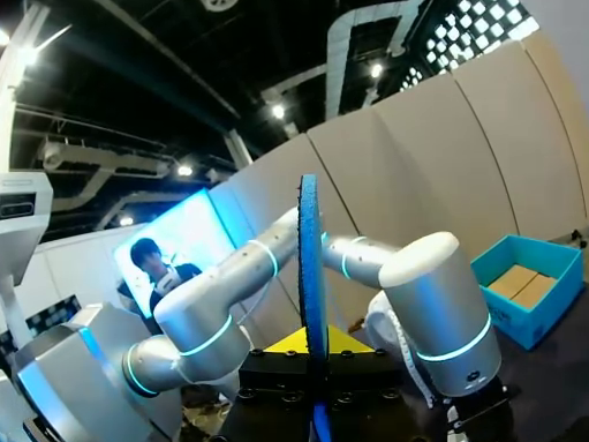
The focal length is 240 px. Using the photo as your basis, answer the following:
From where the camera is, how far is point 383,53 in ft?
13.942

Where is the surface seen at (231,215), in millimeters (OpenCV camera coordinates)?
(-579, -57, 2164)

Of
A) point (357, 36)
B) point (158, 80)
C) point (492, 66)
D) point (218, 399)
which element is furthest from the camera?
point (357, 36)

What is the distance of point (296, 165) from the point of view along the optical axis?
6.408 ft

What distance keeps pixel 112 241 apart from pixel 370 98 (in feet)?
18.806

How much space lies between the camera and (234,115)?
5.163 metres

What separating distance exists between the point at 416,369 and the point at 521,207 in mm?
2268

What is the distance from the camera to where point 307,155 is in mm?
1925

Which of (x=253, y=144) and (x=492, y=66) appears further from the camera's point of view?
(x=253, y=144)

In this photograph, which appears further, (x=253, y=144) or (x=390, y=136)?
(x=253, y=144)

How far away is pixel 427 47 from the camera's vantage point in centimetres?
359.8

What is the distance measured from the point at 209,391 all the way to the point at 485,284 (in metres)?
2.795

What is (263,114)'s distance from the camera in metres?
5.349

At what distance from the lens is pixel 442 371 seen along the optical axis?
0.185 meters

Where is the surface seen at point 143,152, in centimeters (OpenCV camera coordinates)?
(-343.4, -156.8, 457.0)

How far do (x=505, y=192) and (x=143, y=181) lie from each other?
649.7cm

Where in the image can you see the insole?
(310, 289)

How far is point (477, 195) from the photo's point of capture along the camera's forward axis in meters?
1.657
